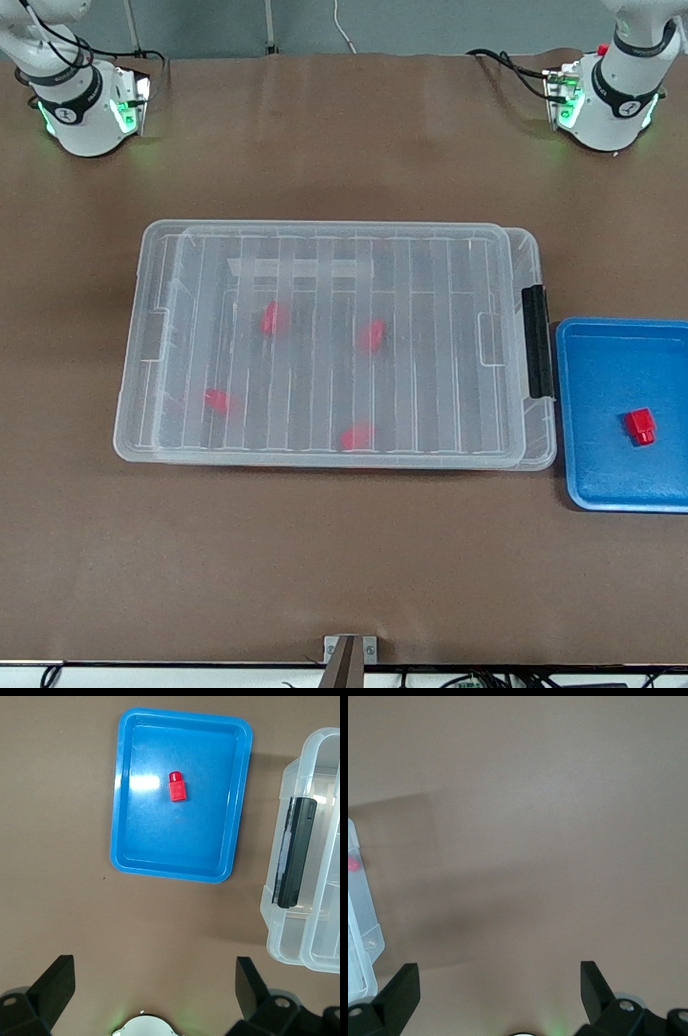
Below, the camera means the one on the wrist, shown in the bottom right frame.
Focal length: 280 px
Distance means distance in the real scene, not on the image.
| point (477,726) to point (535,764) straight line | 151 millimeters |
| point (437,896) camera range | 656 millimeters |
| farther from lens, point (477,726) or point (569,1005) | point (569,1005) |
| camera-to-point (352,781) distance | 614 millimeters |
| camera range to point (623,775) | 607 millimeters |
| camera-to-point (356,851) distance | 624 millimeters |
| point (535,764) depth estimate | 605 millimeters |
